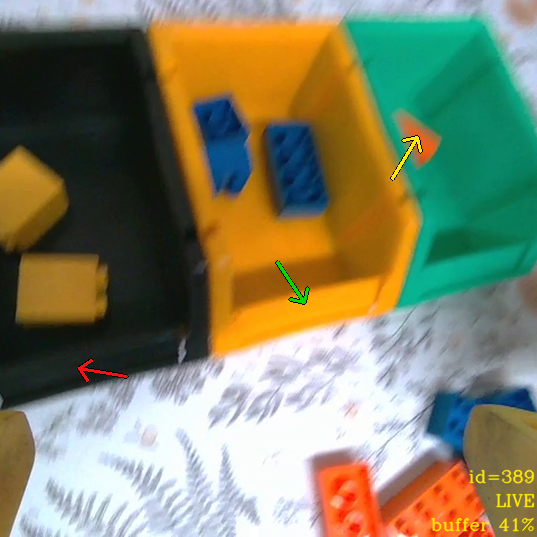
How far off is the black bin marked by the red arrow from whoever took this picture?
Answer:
I'd estimate 8.4 in.
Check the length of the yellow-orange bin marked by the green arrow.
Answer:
It measures roughly 7.0 in.
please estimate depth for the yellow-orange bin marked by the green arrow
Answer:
Depth: 9.7 in.
